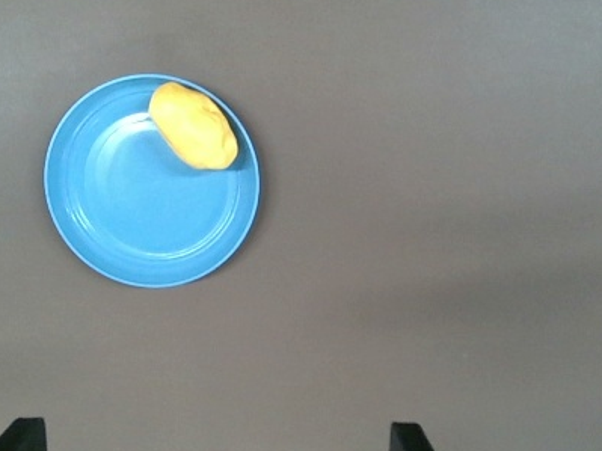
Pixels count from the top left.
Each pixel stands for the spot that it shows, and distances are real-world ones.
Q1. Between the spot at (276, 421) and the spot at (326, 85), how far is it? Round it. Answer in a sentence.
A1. The distance from the spot at (326, 85) to the spot at (276, 421) is 34 centimetres.

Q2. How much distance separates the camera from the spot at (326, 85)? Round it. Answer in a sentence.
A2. Measured from the camera, the spot at (326, 85) is 55 centimetres away.

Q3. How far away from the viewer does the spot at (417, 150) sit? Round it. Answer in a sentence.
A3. From where the picture was taken, the spot at (417, 150) is about 57 centimetres away.

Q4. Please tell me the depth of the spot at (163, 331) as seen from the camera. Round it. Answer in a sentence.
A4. The camera is separated from the spot at (163, 331) by 58 centimetres.

